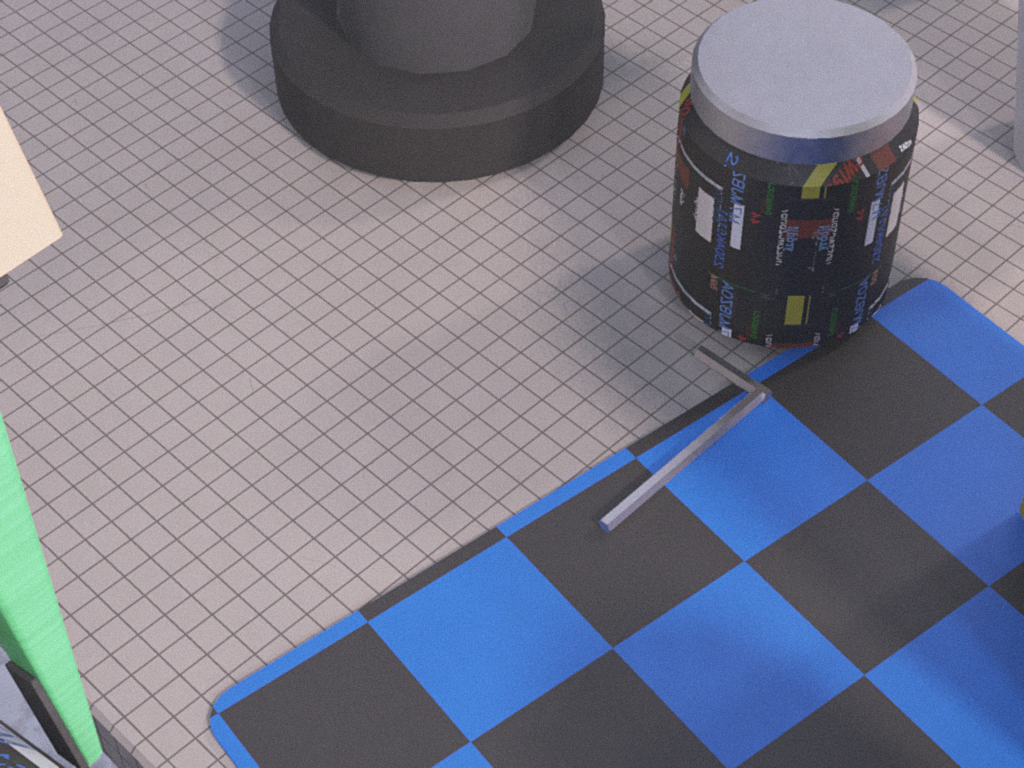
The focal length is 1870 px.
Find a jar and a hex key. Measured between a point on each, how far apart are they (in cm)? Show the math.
Jar: at (791, 171), depth: about 61.6 cm
Hex key: at (700, 442), depth: about 64.6 cm
Offset in the image plane: about 9.4 cm
Depth offset = 64.6 - 61.6 = 3.0 cm
Distance = sqrt(offset in the image plane^2 + depth offset^2) = sqrt(9.4^2 + 3.0^2) = 9.9 cm
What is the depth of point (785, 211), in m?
0.62
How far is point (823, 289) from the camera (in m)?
0.65
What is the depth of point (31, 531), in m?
0.30
